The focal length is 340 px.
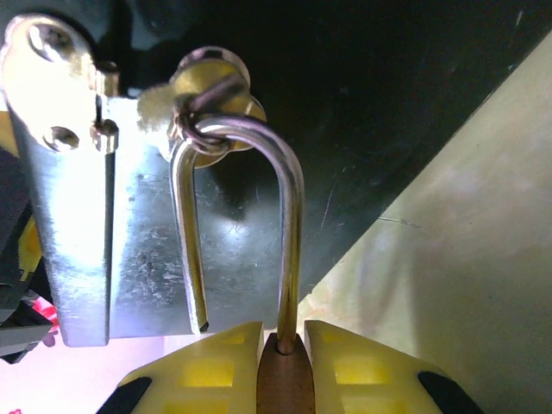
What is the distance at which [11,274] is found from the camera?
107mm

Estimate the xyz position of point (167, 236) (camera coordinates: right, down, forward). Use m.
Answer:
(-0.031, 0.008, 0.093)

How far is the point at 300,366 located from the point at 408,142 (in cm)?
5.8

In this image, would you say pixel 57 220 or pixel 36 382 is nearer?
pixel 57 220

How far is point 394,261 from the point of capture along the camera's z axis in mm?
91

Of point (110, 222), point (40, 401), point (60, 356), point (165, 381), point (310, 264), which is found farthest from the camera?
point (60, 356)

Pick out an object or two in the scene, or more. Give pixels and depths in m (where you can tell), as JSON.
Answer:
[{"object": "brass ring", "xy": [211, 83]}, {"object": "silver hasp plate", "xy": [77, 172], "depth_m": 0.069}, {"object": "shackle", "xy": [291, 198], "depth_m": 0.065}, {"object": "padlock", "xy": [285, 384], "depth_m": 0.074}]

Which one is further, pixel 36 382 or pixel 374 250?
pixel 36 382

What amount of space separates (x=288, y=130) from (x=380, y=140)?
22 mm

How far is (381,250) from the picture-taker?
0.10m

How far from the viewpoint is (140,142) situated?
6.4 centimetres

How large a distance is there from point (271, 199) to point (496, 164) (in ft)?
0.16

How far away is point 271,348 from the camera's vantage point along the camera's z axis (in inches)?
3.30

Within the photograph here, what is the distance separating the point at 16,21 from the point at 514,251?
3.52 inches

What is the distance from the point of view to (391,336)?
90 millimetres

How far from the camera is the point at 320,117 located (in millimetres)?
68

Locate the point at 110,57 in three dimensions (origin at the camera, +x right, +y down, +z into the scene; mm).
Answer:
(-26, -23, 52)

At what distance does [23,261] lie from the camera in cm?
11.1
